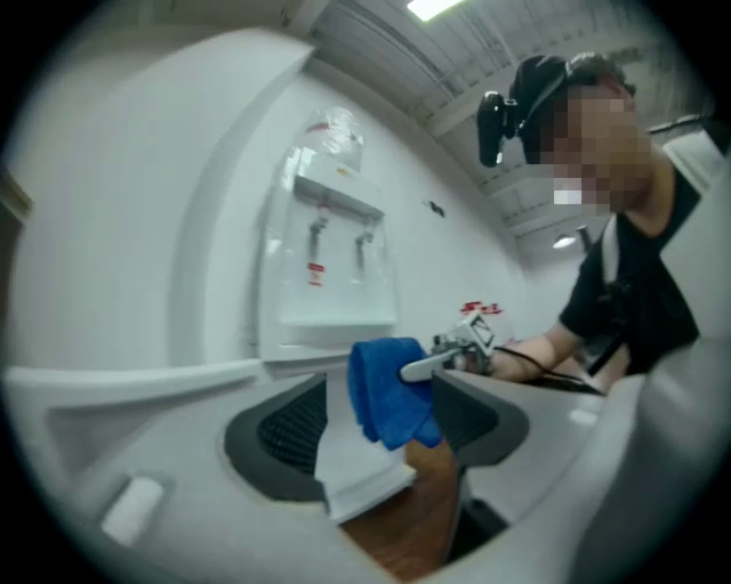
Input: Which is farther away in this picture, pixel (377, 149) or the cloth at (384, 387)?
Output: pixel (377, 149)
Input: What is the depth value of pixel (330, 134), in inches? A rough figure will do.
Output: 18 inches
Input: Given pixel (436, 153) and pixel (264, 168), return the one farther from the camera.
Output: pixel (436, 153)
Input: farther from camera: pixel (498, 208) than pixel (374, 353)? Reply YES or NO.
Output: YES
